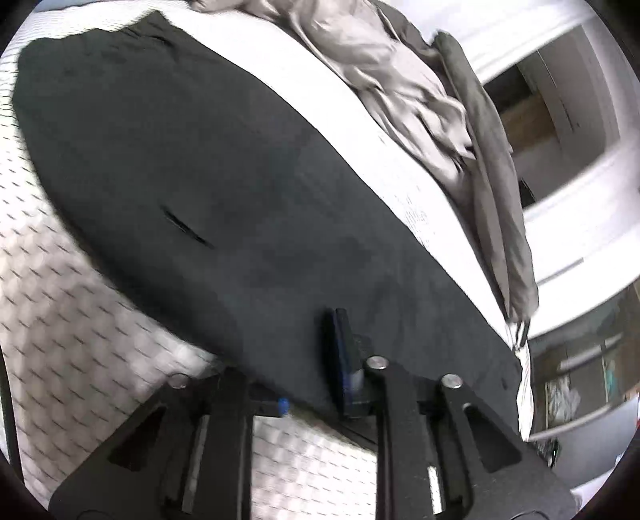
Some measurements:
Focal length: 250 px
Relative to the camera, point <502, 142> sits at a depth of 44.3 centimeters.
The camera is separated from point <252, 179> by 14.6 centimeters.
Point <351, 384> and point <205, 231> differ in depth, and the closer of them is point <351, 384>.
The segment joining point <502, 142> and point <146, 325> has a length of 73.7 centimeters.
Of point <390, 57> and point <412, 404>, the one with the larger depth is point <390, 57>.
Measured from the camera, point <146, 325> is 7.6 centimeters away.
The distance from point <351, 384> to point <252, 179> is 12.7 centimeters.
The Euclidean distance from point <205, 231> to point <390, 57> measures 56.9 centimeters.
